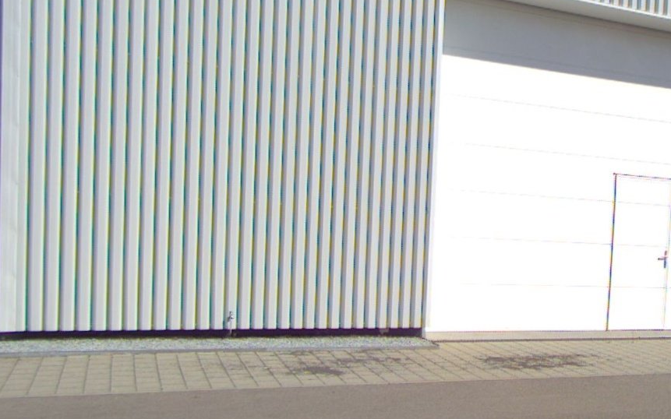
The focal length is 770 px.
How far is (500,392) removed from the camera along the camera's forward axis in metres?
6.58

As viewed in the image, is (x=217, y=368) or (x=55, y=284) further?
(x=55, y=284)

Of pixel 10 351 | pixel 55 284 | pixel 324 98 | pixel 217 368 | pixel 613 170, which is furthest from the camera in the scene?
pixel 613 170

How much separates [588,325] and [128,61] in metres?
6.91

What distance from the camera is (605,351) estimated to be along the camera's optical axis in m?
8.64

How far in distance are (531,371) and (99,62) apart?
5.34 metres

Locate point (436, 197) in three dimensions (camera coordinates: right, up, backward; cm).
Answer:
(136, 16, -1028)

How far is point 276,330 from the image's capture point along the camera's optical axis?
30.0ft

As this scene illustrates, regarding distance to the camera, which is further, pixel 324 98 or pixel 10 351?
pixel 324 98

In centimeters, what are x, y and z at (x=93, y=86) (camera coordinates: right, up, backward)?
(-244, 120, -858)

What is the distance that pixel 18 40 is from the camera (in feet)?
27.7

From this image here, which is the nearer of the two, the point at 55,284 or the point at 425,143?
the point at 55,284

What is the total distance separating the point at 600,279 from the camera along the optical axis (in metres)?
10.9

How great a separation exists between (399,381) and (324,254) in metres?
2.56

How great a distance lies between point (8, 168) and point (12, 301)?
128 cm

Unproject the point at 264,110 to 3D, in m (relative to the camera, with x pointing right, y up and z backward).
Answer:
(-0.76, 1.06, -9.01)

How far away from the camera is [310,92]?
913cm

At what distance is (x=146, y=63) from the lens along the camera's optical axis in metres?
8.66

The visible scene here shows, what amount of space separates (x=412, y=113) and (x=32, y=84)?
406 cm

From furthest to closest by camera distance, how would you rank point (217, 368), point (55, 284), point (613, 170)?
1. point (613, 170)
2. point (55, 284)
3. point (217, 368)

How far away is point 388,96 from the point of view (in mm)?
9407

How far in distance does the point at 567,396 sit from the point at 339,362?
7.45ft

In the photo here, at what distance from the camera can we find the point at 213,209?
8826mm
